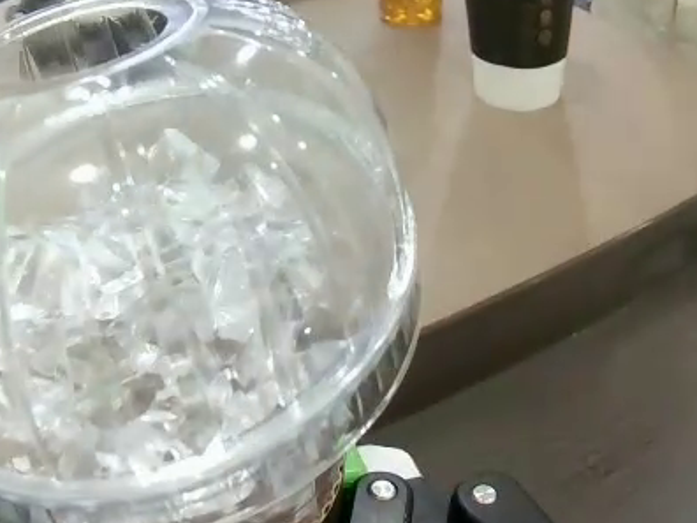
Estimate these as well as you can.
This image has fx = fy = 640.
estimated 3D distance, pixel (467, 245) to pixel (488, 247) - 0.011 meters
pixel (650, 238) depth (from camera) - 0.274 meters
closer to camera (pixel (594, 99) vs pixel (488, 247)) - Pixel (488, 247)
